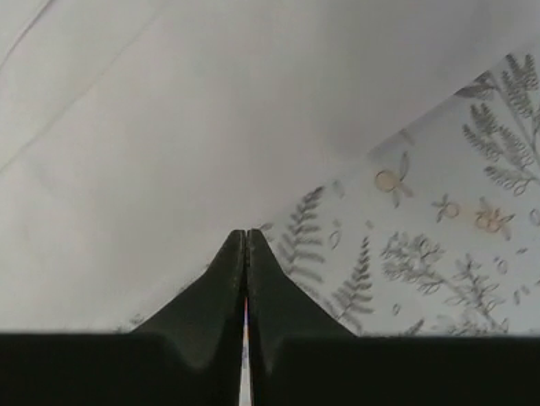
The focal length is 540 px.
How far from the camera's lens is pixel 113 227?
0.257 metres

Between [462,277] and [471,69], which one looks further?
[462,277]

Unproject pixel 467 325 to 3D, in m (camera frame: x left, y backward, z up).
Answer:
(-0.082, -0.229, -0.050)

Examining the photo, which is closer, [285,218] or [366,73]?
[366,73]

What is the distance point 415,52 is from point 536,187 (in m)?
0.068

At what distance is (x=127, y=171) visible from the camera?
24.5cm

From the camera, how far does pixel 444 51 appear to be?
195mm

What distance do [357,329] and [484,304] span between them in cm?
5.4

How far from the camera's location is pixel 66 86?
0.780 feet

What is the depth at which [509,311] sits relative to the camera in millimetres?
223

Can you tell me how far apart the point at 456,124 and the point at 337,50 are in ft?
0.173

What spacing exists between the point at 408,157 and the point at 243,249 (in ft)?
0.354

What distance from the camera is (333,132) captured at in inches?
8.48

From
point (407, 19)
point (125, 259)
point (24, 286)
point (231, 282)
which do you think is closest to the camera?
point (231, 282)

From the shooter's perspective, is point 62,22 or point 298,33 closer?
point 298,33

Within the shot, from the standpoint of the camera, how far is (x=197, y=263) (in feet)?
0.825

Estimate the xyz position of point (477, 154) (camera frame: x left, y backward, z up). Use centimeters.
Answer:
(-7.8, -20.5, 1.8)

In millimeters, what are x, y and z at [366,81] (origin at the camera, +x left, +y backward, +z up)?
(-37, -206, 46)

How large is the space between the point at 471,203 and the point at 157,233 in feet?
0.450

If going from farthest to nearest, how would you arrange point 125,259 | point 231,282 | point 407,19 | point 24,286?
point 24,286 → point 125,259 → point 407,19 → point 231,282

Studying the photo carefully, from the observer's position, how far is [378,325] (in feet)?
0.785

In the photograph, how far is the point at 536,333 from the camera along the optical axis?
22.3 centimetres

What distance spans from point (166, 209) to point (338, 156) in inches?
3.26
